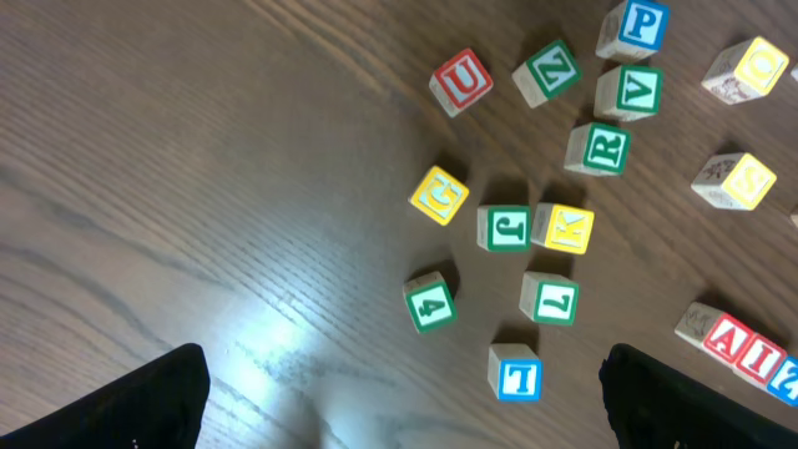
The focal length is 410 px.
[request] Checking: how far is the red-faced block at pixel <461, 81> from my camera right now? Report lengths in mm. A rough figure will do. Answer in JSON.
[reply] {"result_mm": 265}
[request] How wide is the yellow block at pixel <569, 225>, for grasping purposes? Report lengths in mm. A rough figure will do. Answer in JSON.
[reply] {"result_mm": 29}
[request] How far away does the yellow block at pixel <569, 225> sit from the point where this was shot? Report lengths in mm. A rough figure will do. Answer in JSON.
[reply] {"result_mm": 275}
